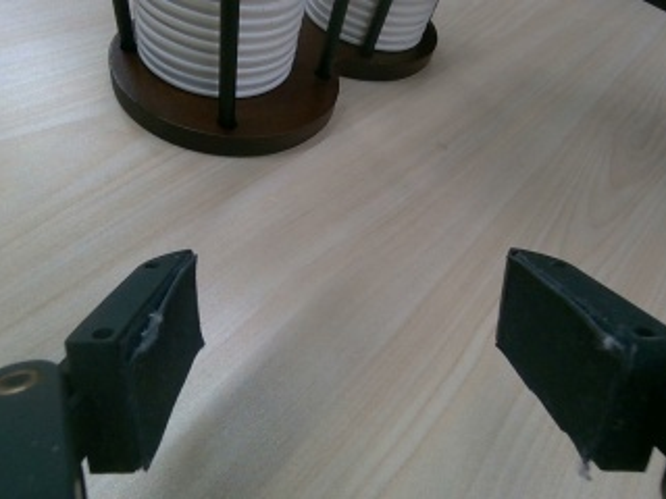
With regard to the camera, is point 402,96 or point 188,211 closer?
point 188,211

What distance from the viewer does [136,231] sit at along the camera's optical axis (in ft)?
0.511

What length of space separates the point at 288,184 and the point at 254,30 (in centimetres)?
6.1

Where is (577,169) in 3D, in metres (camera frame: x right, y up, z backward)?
(0.134, 0.044, -0.256)

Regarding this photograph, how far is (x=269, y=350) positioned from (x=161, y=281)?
0.067m

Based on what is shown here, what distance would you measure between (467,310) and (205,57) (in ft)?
0.471

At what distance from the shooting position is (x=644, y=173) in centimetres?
27.2

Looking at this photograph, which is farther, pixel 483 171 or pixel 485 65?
pixel 485 65

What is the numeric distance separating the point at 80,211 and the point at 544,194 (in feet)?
0.694

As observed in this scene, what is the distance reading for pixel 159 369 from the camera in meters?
0.077

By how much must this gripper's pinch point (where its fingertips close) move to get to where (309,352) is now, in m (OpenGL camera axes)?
(-0.011, -0.027, -0.034)

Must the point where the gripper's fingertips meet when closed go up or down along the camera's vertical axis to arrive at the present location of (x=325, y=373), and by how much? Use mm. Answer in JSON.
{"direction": "down", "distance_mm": 33}

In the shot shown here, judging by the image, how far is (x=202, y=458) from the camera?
0.120 metres

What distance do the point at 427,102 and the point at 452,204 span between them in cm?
7.7

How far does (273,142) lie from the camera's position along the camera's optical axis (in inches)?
7.52

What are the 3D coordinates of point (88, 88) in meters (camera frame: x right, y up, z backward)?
(-0.108, 0.071, -0.191)

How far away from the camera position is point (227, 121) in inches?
7.10

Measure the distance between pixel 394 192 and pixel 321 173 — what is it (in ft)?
0.110

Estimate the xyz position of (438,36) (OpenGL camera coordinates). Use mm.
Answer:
(64, 131, -280)

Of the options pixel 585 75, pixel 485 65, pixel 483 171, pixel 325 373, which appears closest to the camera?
pixel 325 373

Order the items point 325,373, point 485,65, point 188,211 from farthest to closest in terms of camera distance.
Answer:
point 485,65, point 188,211, point 325,373

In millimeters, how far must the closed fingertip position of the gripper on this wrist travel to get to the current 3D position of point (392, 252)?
72

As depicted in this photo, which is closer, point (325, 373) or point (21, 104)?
point (325, 373)

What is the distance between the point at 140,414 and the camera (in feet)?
0.223

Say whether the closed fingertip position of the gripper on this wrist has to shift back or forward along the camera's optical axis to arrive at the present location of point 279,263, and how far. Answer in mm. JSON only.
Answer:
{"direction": "forward", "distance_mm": 51}

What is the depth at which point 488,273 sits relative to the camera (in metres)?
0.189

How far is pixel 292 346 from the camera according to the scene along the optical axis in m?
0.146
